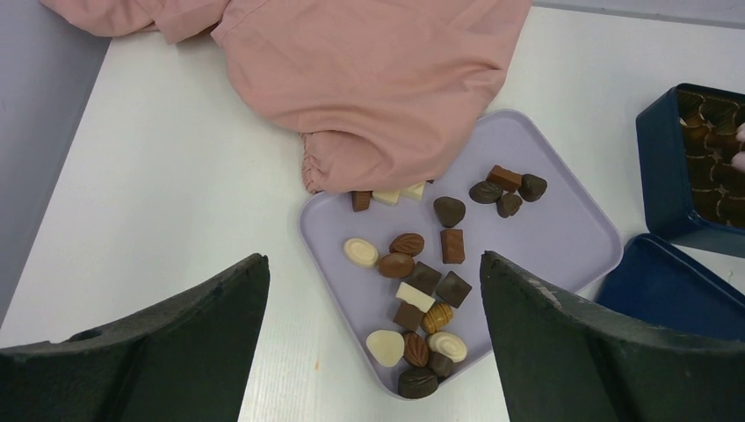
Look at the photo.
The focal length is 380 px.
width of the chocolate at [448, 206] (cm)	3
the lilac tray at [560, 239] observed depth (cm)	42
